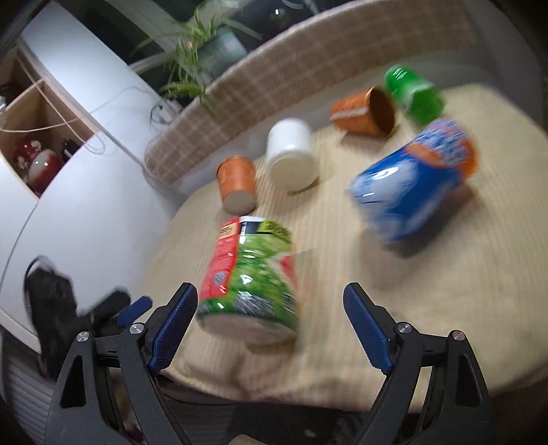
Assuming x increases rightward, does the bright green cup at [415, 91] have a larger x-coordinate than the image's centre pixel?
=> Yes.
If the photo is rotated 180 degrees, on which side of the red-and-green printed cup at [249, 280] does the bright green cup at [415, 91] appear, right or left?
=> Left.
